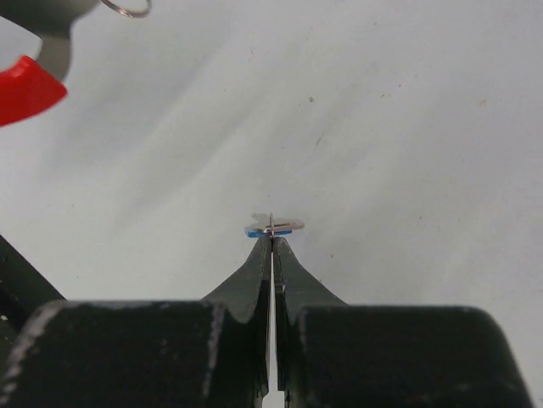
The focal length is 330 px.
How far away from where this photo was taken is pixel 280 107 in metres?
0.274

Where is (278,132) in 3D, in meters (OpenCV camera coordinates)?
(0.003, -0.060, 0.270)

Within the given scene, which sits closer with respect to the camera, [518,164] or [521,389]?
[521,389]

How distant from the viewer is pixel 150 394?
0.029 m

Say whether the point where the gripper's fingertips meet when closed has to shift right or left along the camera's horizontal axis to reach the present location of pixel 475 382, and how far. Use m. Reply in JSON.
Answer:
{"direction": "right", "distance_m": 0.019}

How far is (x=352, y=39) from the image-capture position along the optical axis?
11.00 inches

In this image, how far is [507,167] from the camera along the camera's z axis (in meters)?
0.247

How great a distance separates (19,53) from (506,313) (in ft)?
1.523

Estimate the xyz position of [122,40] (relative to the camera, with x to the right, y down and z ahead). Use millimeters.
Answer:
(-140, -151, 301)

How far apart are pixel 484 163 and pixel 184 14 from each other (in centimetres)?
28.4

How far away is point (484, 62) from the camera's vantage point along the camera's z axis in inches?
10.40

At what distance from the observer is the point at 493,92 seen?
0.259m

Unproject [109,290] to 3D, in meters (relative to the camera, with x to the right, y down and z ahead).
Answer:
(-0.131, 0.067, 0.260)

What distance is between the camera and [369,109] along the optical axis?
10.48 inches

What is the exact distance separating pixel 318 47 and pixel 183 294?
231 mm

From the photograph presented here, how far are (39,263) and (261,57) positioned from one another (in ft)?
0.831

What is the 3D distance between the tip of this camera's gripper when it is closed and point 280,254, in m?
0.031

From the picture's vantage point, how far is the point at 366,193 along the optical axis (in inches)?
9.96

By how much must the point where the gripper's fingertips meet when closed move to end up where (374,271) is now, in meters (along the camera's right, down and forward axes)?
(0.074, 0.031, 0.092)

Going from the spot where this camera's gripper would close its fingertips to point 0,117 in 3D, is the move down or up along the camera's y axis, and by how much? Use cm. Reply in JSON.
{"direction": "up", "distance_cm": 5.1}

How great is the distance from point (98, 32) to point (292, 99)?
0.641 feet

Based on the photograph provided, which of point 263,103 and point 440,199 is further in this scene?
point 263,103

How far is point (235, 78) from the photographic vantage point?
0.283 metres

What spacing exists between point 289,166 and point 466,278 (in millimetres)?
153

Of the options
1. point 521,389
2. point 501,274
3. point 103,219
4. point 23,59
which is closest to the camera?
point 521,389

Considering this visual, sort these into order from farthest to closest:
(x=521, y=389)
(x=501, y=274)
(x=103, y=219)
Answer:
(x=103, y=219) → (x=501, y=274) → (x=521, y=389)
